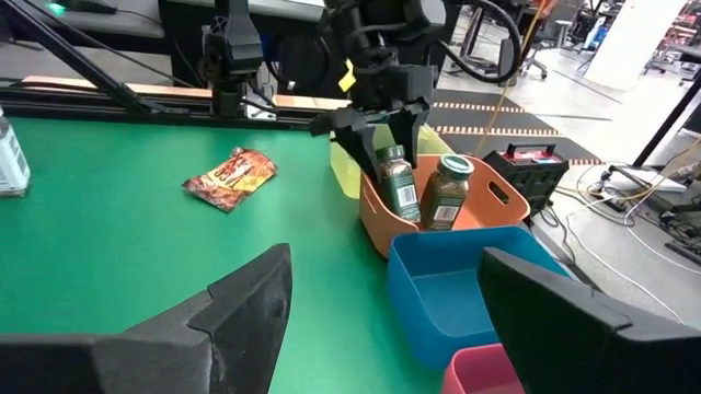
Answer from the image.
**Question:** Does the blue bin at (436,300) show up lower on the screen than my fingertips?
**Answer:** yes

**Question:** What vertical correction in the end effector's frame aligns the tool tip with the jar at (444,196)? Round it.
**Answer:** 10 cm down

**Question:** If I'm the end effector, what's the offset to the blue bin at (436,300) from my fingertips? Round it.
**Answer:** 8 cm to the right, then 19 cm down, then 24 cm forward

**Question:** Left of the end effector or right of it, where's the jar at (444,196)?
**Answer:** right

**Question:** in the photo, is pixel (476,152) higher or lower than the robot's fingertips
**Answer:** higher

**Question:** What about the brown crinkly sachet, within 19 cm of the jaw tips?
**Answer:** no

